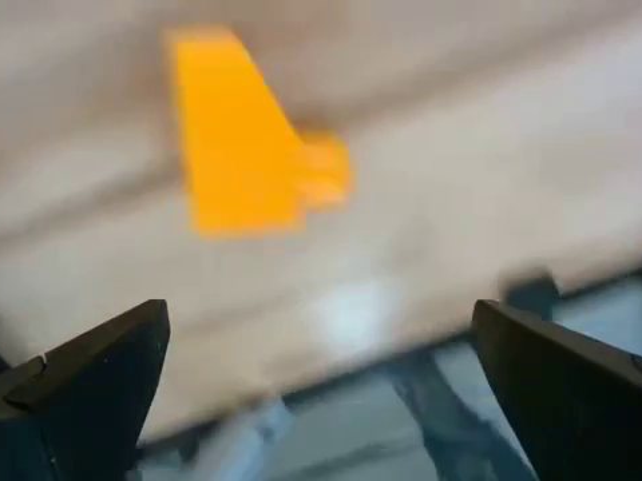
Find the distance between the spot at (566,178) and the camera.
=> ~21.4 cm.
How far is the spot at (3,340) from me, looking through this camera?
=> ~18.6 cm.
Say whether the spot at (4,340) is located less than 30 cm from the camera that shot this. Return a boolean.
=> True
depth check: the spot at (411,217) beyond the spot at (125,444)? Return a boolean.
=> True
